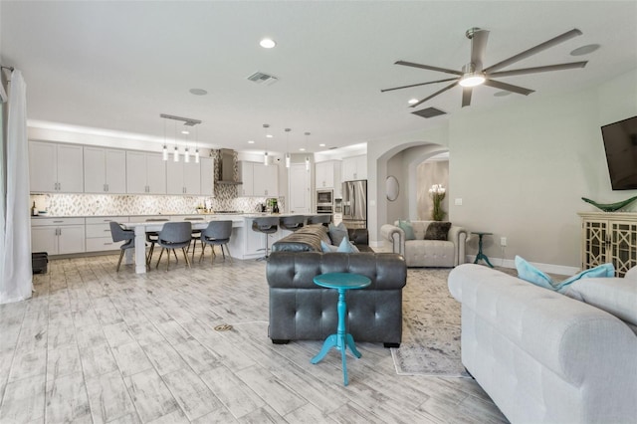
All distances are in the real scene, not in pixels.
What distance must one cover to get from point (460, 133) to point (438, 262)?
2623mm

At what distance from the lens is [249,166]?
9180 millimetres

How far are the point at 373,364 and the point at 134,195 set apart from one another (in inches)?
298

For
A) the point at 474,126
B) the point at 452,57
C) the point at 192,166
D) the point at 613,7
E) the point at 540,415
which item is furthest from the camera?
the point at 192,166

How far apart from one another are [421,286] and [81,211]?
7.53 metres

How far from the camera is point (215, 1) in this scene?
238cm

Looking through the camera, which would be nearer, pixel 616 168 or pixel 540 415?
pixel 540 415

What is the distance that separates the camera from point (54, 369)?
2021 mm

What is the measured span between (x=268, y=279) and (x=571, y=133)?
5.14 metres

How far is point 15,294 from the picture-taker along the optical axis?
11.5 ft

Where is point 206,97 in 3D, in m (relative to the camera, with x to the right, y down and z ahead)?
(-1.70, -1.75, 4.50)

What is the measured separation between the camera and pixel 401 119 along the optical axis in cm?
585

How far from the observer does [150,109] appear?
16.7 feet

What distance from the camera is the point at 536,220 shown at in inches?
196

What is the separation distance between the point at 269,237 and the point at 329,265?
4.54 metres

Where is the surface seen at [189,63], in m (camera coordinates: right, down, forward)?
(-1.49, -1.72, 3.42)

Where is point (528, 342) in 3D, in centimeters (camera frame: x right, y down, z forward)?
(82, 51, 115)

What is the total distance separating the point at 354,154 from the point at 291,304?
7.29 meters

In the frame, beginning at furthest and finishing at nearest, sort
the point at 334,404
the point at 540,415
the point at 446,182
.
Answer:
the point at 446,182
the point at 334,404
the point at 540,415

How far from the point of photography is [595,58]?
3.43 meters

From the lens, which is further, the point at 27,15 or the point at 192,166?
the point at 192,166

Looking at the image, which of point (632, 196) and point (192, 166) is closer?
point (632, 196)

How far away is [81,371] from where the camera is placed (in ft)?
6.55
